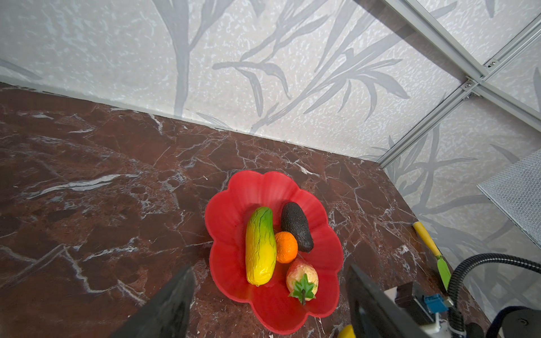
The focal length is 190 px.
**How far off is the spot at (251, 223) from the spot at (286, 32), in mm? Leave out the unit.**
380

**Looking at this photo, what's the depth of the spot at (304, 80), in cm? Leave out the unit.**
50.0

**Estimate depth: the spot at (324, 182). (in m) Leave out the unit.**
0.552

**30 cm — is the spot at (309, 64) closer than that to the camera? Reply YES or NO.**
NO

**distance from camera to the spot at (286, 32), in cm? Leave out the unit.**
41.2

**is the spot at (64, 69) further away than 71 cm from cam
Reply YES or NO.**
NO

